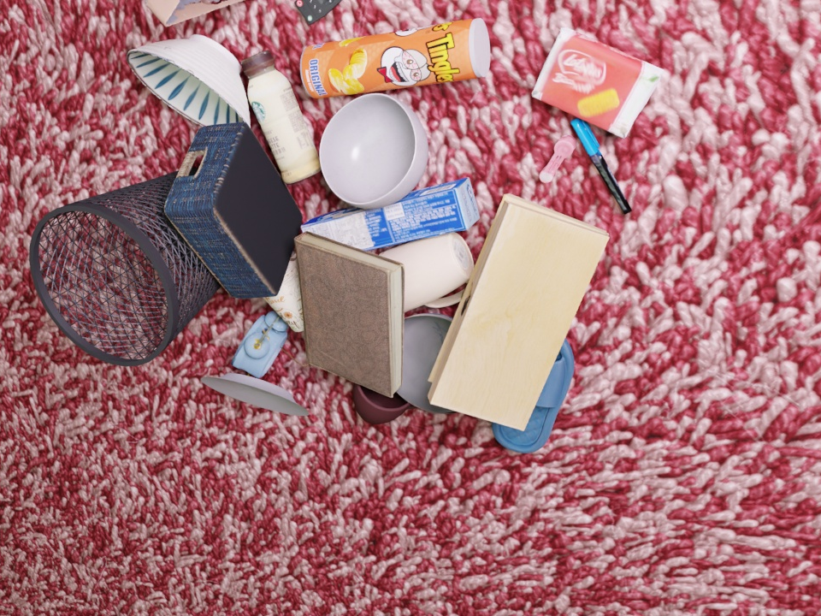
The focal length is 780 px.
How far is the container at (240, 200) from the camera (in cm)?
99.6
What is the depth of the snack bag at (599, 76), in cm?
83.1
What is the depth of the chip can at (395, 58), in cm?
89.9
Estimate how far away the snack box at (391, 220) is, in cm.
99.8
